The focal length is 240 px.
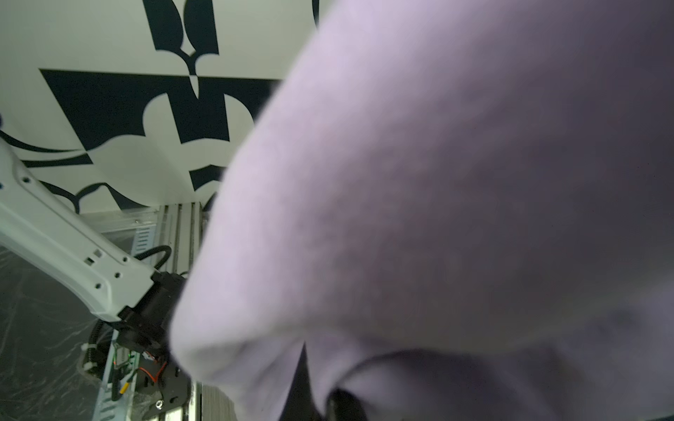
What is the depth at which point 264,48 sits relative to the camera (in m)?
0.435

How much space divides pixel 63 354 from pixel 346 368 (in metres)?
0.525

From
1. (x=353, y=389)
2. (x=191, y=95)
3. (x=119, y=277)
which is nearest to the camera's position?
(x=353, y=389)

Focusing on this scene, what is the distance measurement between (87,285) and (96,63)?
0.343 metres

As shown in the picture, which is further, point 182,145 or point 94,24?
point 182,145

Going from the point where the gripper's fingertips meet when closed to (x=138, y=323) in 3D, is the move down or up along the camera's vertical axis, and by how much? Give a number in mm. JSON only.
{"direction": "down", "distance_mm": 74}

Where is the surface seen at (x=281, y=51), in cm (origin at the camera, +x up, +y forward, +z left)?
(28.6, 44.5, 7.9)

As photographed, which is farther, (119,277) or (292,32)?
(292,32)

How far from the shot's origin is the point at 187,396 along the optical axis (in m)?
0.348

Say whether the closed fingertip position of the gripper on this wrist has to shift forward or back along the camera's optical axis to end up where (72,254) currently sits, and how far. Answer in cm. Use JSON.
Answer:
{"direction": "forward", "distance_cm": 14.3}

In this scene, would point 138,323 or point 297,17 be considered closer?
point 138,323

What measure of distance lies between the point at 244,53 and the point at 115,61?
0.204 m

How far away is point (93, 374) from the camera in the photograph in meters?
0.349

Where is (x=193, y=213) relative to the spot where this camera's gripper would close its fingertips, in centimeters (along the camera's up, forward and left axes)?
(4.8, 49.7, 32.1)

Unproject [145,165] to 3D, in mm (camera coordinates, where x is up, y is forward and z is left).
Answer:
(95, 512, 384)

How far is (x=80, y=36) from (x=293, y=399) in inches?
21.35

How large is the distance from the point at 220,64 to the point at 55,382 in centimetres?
53.1

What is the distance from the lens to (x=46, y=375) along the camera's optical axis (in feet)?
1.121

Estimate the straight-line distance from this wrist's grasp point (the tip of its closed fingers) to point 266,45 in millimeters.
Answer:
488

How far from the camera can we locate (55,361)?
1.162 feet

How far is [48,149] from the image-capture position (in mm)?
434

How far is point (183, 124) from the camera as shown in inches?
18.92

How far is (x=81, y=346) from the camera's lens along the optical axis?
0.370 metres

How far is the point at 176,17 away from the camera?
0.371m

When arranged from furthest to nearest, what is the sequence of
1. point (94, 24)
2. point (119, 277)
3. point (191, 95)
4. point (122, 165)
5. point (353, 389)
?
point (122, 165) → point (191, 95) → point (94, 24) → point (119, 277) → point (353, 389)

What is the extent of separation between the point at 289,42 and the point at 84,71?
336 millimetres

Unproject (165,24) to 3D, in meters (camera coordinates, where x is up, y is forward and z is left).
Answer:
(0.278, 0.371, 0.248)
